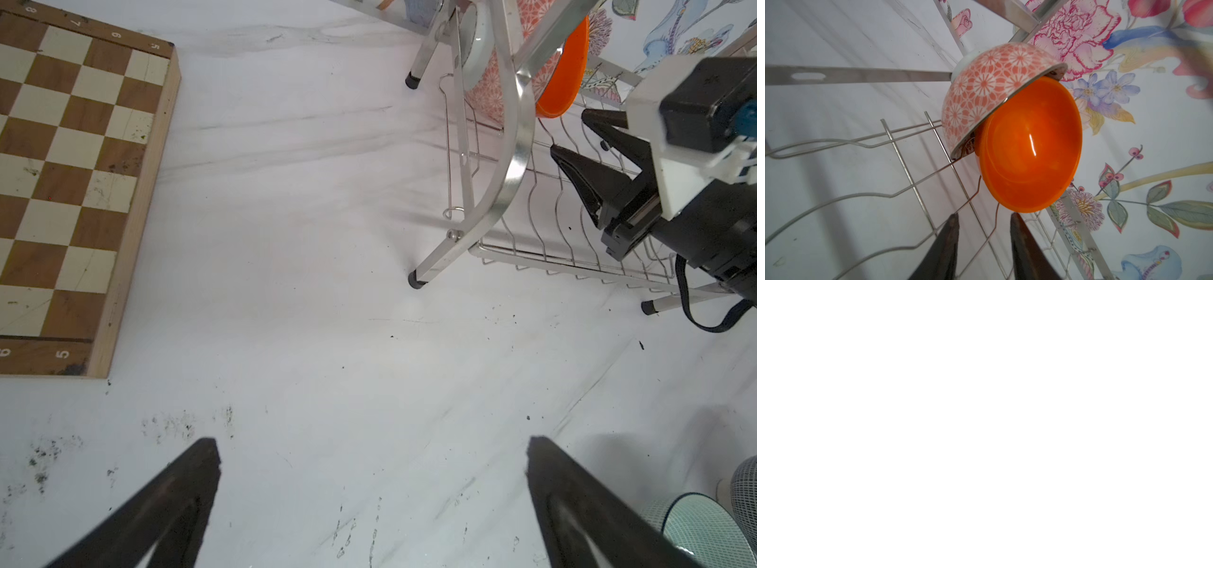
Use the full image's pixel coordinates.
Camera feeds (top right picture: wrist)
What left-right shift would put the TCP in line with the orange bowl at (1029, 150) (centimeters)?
4.4 cm to the right.
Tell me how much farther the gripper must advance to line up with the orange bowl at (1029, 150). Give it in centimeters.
7.0 cm.
